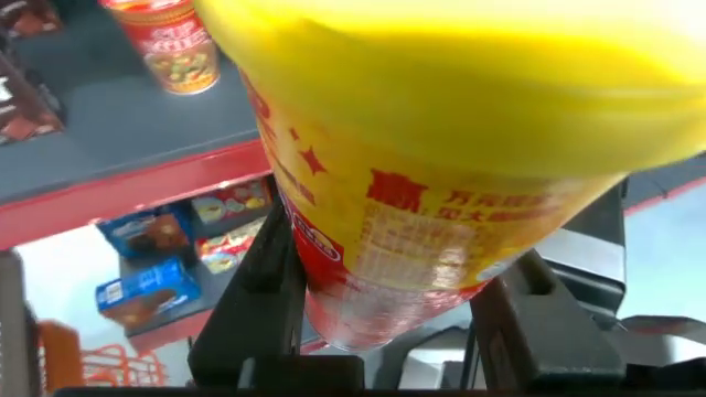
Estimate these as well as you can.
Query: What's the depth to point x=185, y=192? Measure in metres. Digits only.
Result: 0.354
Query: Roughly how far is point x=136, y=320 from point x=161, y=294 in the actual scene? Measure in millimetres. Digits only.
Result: 71
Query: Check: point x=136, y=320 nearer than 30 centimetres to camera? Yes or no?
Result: no
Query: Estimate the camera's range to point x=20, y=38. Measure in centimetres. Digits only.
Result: 38.4
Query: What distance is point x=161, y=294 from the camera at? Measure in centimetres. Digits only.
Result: 58.8
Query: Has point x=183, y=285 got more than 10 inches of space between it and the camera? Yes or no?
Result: yes
